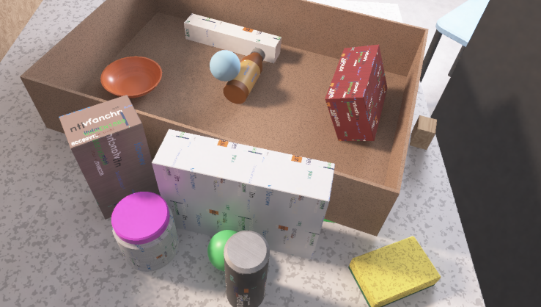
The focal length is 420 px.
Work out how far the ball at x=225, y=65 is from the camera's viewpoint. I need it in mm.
748
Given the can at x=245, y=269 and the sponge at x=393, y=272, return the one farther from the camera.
sponge
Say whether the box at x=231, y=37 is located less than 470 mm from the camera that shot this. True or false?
False.
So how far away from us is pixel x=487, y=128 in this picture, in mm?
1049
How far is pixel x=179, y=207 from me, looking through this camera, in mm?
589
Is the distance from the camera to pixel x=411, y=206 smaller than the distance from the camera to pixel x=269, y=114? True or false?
True.
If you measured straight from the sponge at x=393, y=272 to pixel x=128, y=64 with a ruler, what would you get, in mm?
622
